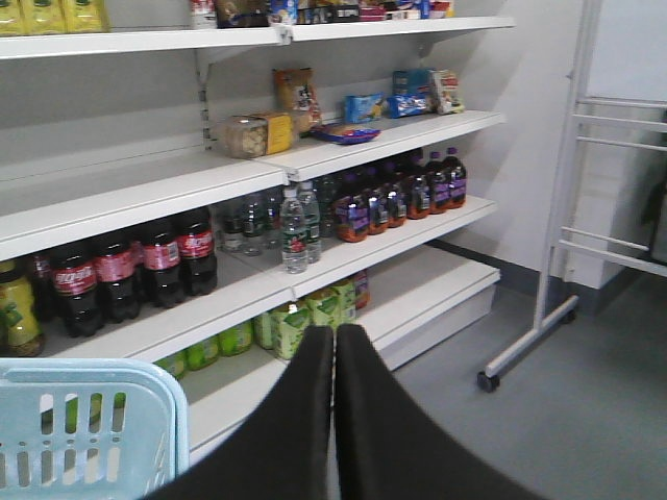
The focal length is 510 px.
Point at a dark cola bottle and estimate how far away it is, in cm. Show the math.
Location: (198, 265)
Opposite edges: (180, 253), (214, 249)
Size in the image = sqrt((214 - 180)^2 + (253 - 249)^2) = 34 px
Actual size ≈ 7.6 cm
Depth = focal length * actual size / size in the image = 510 * 7.6 / 34 = 114.0 cm
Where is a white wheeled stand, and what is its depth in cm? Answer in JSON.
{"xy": [559, 242], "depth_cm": 150.3}
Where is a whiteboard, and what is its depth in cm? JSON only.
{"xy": [628, 57], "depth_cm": 123.8}
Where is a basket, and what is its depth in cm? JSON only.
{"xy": [79, 438], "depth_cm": 38.8}
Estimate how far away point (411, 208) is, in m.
1.636
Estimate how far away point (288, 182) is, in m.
1.173
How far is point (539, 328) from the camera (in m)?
1.644
